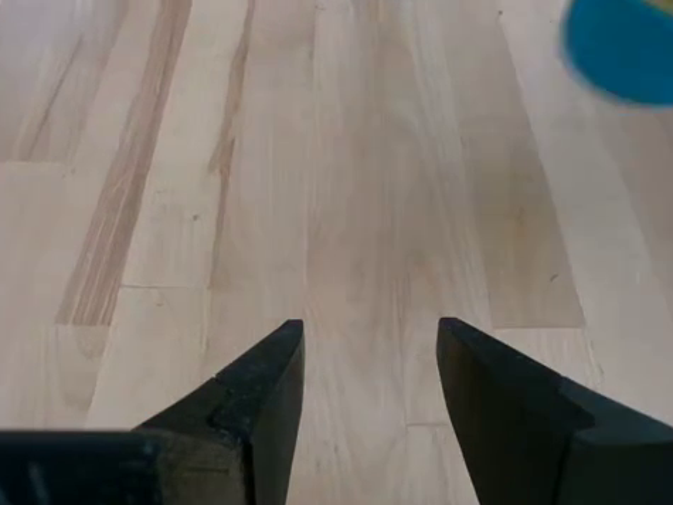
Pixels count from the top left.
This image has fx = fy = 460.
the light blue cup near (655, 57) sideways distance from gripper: right by 0.135 m
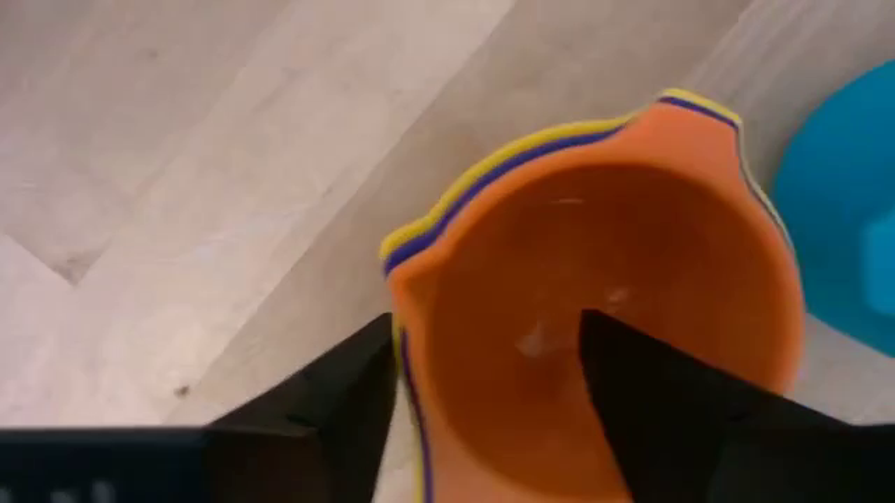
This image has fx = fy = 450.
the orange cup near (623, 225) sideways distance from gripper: right by 0.033 m
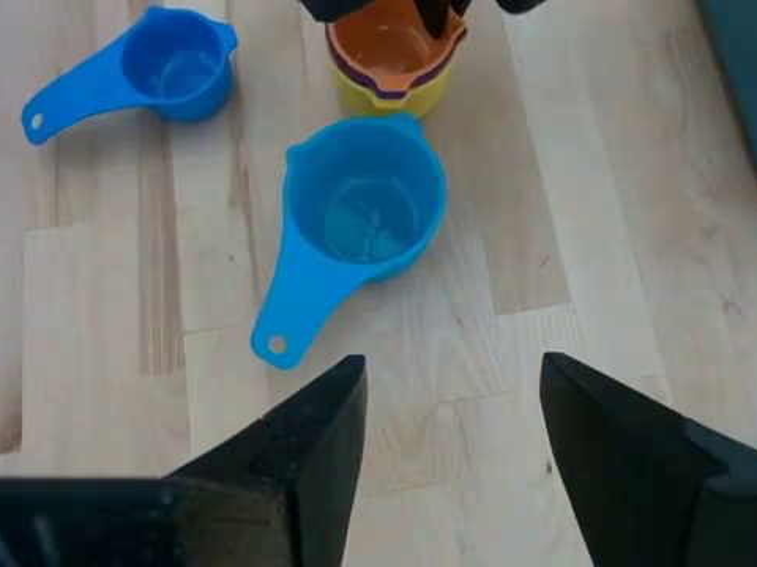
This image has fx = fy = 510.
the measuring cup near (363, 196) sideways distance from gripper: left by 0.036 m
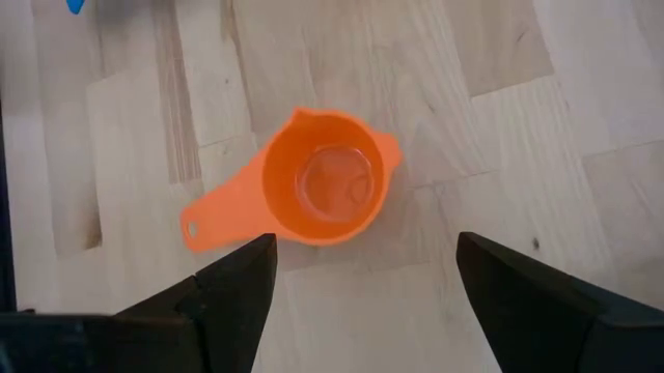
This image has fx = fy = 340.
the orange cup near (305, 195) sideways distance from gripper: left by 0.029 m
